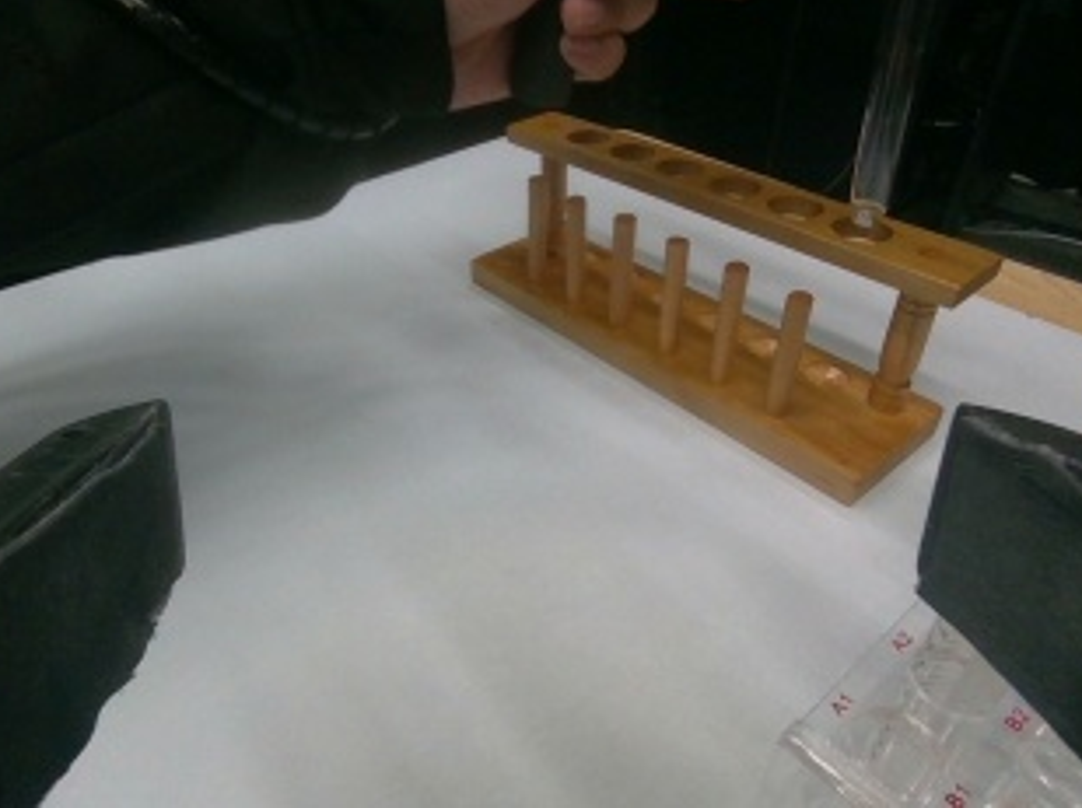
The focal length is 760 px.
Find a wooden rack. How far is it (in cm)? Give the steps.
Position in the image: (835, 417)
Edges: (683, 406), (760, 177)
Apparent size = sqrt((760 - 683)^2 + (406 - 177)^2) = 242 px
Real size ≈ 10.7 cm
Distance from the camera = focal length * real size / apparent size = 760 * 10.7 / 242 = 33.6 cm
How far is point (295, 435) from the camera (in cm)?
34.8
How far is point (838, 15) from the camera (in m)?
1.340
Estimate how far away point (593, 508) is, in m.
0.302
